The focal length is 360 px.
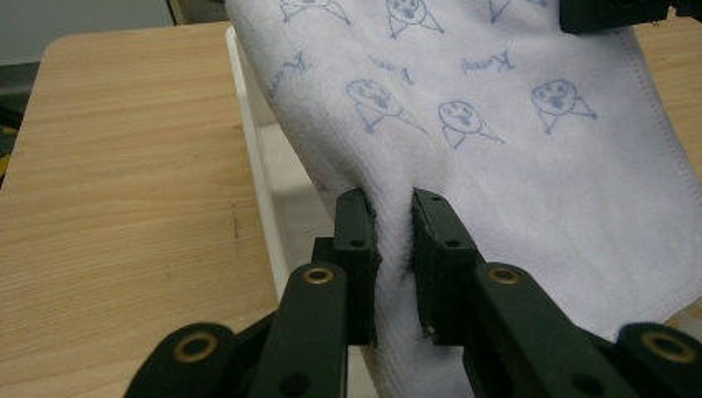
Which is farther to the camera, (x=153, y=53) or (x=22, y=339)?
(x=153, y=53)

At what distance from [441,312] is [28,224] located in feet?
0.91

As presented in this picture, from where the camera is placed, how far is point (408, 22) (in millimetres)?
163

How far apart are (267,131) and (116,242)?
135mm

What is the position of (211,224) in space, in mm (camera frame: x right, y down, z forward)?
(-94, 17, 240)

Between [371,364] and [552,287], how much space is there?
2.80 inches

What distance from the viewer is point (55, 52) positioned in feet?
1.14

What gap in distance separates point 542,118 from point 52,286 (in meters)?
0.28

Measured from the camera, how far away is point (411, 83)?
145 millimetres

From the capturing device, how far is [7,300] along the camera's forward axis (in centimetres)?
20.2

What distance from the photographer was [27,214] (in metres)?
0.24

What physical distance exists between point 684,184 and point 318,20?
7.11 inches

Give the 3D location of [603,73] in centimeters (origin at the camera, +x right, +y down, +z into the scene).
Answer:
(12.0, -6.0, 17.0)

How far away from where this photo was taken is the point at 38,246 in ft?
0.73

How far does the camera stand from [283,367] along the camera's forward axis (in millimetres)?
51

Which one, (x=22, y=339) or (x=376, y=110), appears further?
(x=22, y=339)

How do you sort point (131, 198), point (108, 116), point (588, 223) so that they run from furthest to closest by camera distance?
point (108, 116), point (131, 198), point (588, 223)

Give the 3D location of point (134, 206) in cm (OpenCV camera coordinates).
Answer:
(-14.9, 0.5, 24.6)

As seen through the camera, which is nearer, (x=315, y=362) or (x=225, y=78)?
(x=315, y=362)

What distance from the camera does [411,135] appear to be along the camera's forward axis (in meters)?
0.11

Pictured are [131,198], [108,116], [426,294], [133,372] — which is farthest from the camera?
[108,116]

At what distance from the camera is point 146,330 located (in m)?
0.20

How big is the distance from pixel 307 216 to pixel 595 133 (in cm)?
17.2
